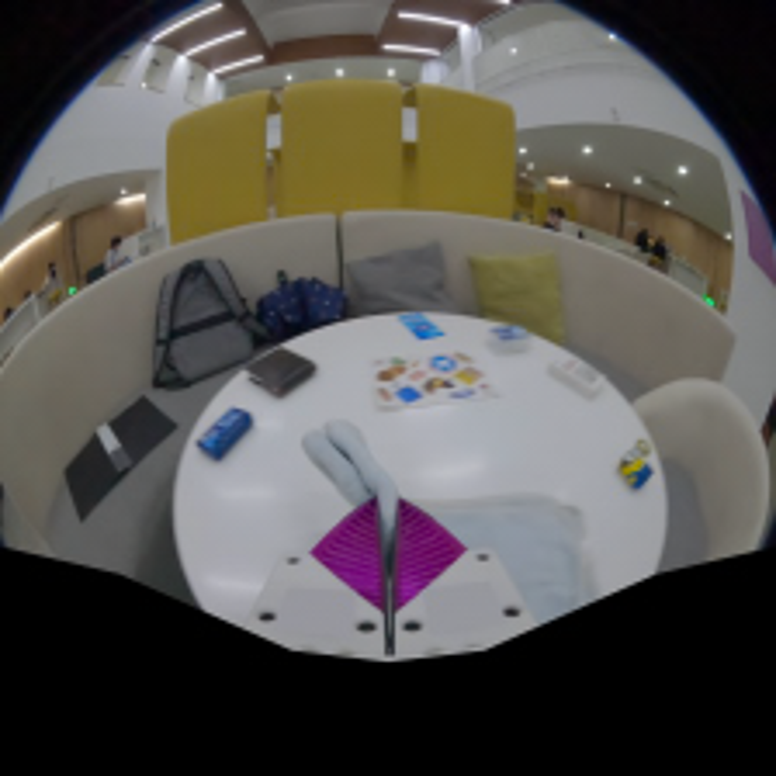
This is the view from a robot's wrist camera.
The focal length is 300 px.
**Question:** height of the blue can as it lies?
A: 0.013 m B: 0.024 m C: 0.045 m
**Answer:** B: 0.024 m

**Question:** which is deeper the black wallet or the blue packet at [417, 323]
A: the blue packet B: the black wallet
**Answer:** A: the blue packet

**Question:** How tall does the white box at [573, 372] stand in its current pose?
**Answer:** 0.025 m.

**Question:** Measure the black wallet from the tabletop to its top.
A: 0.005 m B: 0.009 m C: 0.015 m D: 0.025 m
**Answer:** D: 0.025 m

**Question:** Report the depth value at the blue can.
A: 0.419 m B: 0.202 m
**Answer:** A: 0.419 m

